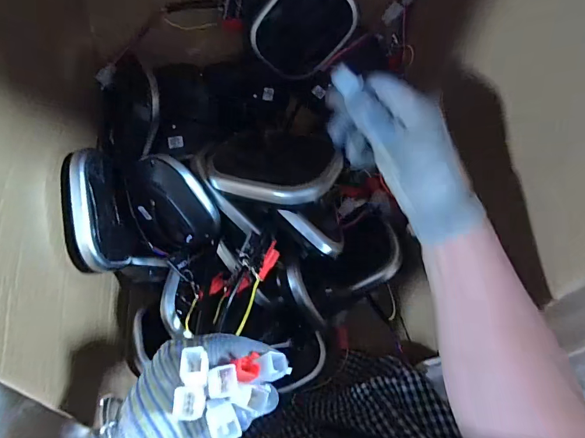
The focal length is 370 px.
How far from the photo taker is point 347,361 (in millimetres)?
563

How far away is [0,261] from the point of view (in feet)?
0.881

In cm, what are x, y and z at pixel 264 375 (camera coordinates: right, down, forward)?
(-2.0, 10.6, 26.8)

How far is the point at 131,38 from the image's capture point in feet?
1.534

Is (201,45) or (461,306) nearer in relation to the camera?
(461,306)

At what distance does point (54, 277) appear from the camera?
1.178 ft

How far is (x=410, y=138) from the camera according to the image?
0.917ft

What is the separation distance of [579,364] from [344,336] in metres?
0.284

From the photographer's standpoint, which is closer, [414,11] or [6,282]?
[6,282]

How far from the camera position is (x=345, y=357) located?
568 millimetres

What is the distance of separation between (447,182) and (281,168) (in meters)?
0.363

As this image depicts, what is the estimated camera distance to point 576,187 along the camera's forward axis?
0.301 meters

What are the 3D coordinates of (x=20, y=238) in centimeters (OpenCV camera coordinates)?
(-22.5, 1.5, 30.3)

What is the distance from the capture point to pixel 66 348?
0.356 meters

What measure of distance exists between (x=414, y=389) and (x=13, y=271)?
394 millimetres

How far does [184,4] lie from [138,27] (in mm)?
68

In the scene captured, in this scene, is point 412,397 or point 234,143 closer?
point 412,397

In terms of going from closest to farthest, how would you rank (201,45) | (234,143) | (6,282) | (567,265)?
(6,282), (567,265), (201,45), (234,143)

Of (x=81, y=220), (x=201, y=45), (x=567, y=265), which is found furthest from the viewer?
(x=201, y=45)

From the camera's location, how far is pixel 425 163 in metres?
0.277

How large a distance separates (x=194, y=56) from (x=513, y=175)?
1.350 feet

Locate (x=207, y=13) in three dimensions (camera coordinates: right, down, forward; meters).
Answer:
(-0.114, -0.275, 0.469)

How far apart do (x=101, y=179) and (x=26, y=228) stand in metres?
0.115
